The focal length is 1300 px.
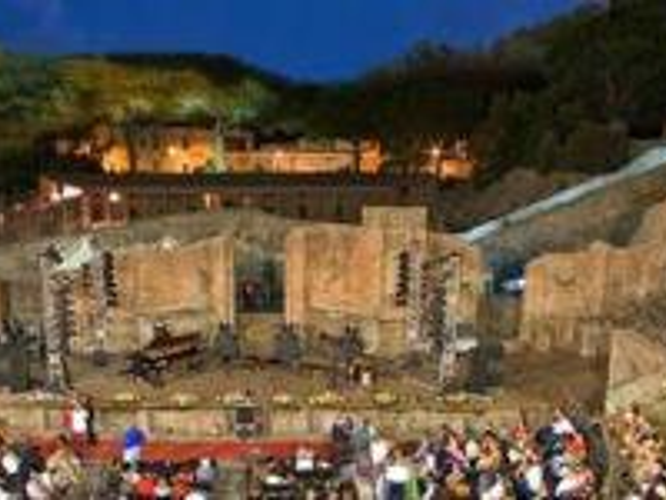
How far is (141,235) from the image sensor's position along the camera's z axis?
104 feet

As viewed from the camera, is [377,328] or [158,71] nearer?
[377,328]

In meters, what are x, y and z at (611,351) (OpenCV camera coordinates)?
(4.70, 1.73, 22.34)

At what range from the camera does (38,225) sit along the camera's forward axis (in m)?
34.5

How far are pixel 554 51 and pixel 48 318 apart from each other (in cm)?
2682

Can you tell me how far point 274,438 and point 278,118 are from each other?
42.6m

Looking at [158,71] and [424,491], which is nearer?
[424,491]

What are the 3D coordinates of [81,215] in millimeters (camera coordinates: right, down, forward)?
(-7909, -1095, 40550)

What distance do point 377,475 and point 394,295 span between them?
9203 millimetres

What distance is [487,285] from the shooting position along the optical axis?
27.8m

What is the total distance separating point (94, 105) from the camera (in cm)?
5879

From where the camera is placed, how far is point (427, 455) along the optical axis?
16.8 meters

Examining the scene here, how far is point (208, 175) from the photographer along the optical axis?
1757 inches

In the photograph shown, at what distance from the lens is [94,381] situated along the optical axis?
23387 mm

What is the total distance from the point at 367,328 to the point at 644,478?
11.5m

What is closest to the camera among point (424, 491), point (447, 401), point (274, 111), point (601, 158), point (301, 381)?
point (424, 491)

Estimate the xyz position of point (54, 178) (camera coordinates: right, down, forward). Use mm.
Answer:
(-9399, -2412, 43553)

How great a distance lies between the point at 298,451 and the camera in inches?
716

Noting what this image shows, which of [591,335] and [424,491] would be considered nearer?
[424,491]

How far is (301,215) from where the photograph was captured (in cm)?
4249

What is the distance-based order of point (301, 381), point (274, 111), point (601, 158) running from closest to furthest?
point (301, 381) → point (601, 158) → point (274, 111)

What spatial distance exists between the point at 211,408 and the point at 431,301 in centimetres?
686

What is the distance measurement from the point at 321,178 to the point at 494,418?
83.6ft
